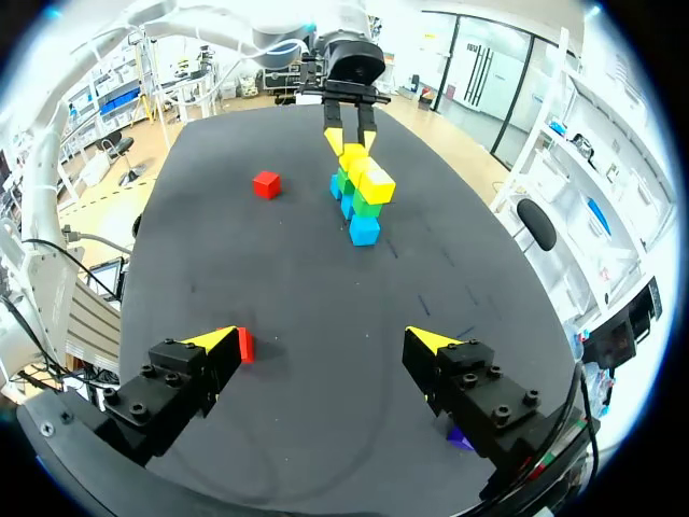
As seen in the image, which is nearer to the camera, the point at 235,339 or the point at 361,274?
the point at 235,339

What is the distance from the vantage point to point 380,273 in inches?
11.04

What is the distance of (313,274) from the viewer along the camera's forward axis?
270 millimetres

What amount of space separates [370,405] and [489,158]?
141.56 inches

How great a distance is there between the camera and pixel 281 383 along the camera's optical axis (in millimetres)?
189

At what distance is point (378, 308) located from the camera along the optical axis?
250mm

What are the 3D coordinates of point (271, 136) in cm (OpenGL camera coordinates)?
(-13.8, 27.2, -47.8)

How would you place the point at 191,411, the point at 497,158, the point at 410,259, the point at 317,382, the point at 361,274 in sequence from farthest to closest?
the point at 497,158
the point at 410,259
the point at 361,274
the point at 317,382
the point at 191,411

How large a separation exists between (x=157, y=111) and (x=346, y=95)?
422.7cm

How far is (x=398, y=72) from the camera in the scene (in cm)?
340.4

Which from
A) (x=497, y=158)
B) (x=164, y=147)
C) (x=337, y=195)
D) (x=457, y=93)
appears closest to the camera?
(x=337, y=195)

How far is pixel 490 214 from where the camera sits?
39.4 centimetres

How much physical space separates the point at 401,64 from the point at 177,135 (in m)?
4.210

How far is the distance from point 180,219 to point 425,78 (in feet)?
17.284

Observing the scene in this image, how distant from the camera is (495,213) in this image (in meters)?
1.307

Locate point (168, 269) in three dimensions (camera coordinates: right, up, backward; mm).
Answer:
(-214, -25, -246)

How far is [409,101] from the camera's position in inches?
142.83

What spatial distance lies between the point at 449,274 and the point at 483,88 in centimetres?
455.0

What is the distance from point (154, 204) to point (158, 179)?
88mm

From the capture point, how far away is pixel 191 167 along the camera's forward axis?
0.385 metres

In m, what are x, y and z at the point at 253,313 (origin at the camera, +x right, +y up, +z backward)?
(-0.083, -0.068, -0.230)

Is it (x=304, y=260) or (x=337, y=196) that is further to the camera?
(x=337, y=196)

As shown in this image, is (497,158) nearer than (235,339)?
No
